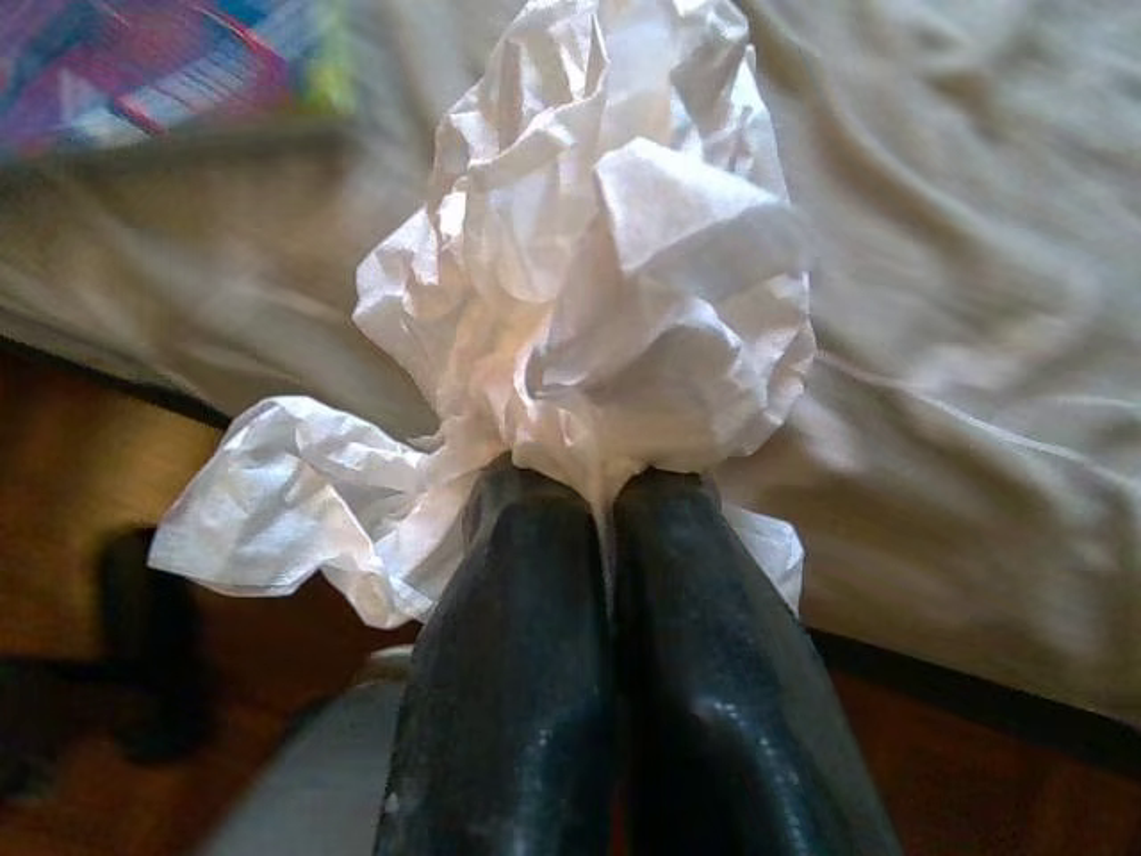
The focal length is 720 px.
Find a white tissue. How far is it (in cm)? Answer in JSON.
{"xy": [592, 293], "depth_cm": 7.3}
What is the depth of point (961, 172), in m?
0.241
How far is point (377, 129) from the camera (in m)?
0.229
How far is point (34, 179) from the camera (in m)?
0.225
